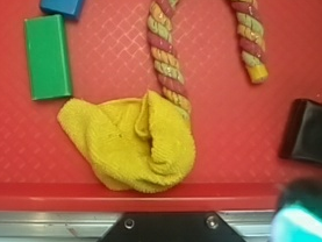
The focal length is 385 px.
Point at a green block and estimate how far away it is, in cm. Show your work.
Location: (49, 58)
Endpoints: (43, 17), (52, 99)
Apparent size = sqrt((52 - 43)^2 + (99 - 17)^2) = 82 px
Physical size: about 5.9 cm
Depth = focal length * physical size / apparent size = 385 * 5.9 / 82 = 27.7 cm
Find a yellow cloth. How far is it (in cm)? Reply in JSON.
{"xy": [130, 140], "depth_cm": 26.9}
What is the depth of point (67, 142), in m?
0.281
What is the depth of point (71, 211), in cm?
26.6
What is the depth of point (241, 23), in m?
0.284
